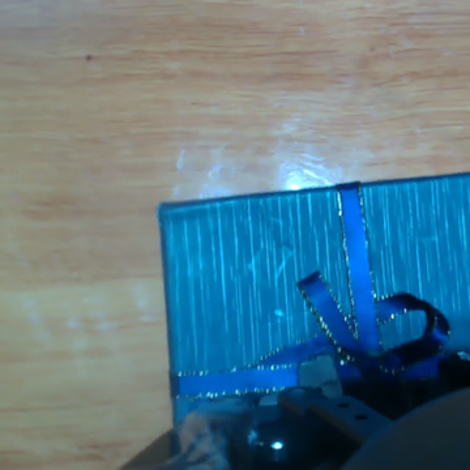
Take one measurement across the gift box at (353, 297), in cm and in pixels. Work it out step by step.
Real size ≈ 7.4 cm
Edge pixels: (340, 185), (363, 376)
Size in the image = √((363 − 340)² + (376 − 185)²) = 192 px
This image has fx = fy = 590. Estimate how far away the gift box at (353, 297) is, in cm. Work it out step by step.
Distance = focal length × real size / size in the image = 590 × 7.4 / 192 = 22.7 cm
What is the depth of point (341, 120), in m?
0.32
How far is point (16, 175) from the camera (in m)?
0.32
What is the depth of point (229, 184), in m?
0.32
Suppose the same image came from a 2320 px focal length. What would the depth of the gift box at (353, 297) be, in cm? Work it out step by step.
Distance = focal length × real size / size in the image = 2320 × 7.4 / 192 = 89.4 cm
